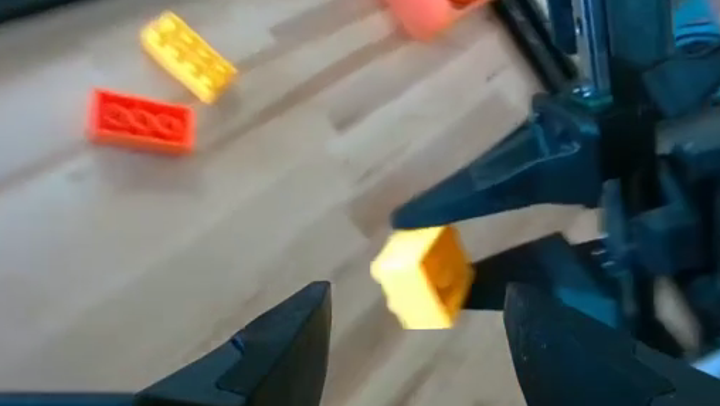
Operator: Tell me how wide the red block seen at (133, 122) is.
Robot: 0.036 meters
Operator: How far away from the viewer does the red block seen at (133, 122) sit?
Robot: 0.318 meters
Operator: Report the depth value at the yellow block seen at (420, 266).
Robot: 0.161 meters
